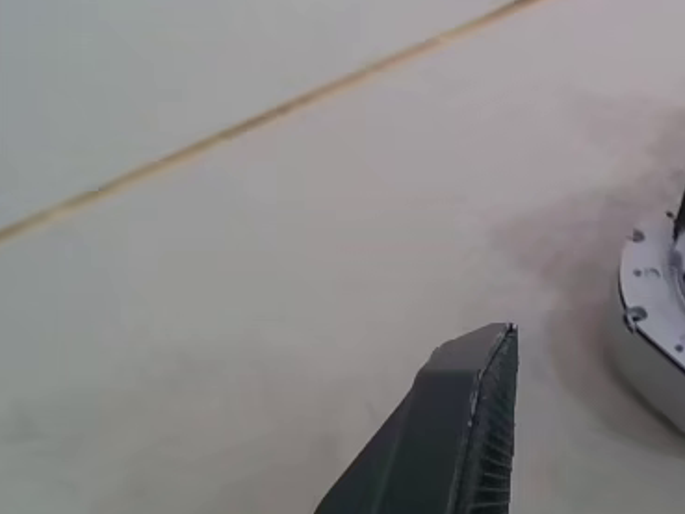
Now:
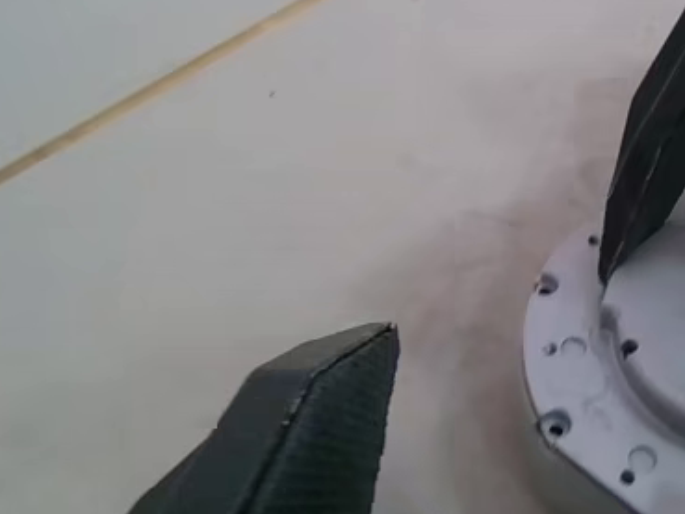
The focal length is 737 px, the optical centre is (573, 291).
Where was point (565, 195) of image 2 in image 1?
[652, 189]
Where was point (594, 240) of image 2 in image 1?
[671, 214]
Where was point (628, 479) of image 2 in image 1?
[679, 349]
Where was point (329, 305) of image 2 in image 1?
[485, 235]
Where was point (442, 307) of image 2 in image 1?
[562, 247]
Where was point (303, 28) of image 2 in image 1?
[469, 45]
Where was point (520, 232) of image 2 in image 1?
[619, 209]
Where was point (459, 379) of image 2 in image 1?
[570, 293]
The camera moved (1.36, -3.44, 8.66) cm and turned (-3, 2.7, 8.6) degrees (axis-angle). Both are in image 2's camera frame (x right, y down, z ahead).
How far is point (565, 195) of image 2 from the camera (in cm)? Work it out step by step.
Match in image 1: (652, 189)
Lens distortion: small
With the camera's turn undone = (652, 189) rotated by (3, -2.7, -8.6) degrees = (599, 142)
Disparity in y = 142 − 195 = -53 px
Pixels from centre = 142 − 291 = -149 px
Depth = (focal length × move down − pixels from centre × move ahead) ÷ disparity = (737 × (-3.44) − (-149) × 8.66) ÷ (-53) = (-2535.28 − (-1290.34)) ÷ (-53) = -1244.94 ÷ (-53) = 23.5 cm
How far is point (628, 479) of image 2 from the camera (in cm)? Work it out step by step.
Match in image 1: (679, 349)
Lens distortion: small
With the camera's turn undone = (679, 349) rotated by (3, -2.7, -8.6) degrees = (648, 296)
Disparity in y = 296 − 479 = -183 px
Pixels from centre = 296 − 291 = 5 px
Depth = (focal length × move down − pixels from centre × move ahead) ÷ disparity = (737 × (-3.44) − 5 × 8.66) ÷ (-183) = (-2535.28 − 43.3) ÷ (-183) = -2578.58 ÷ (-183) = 14.1 cm
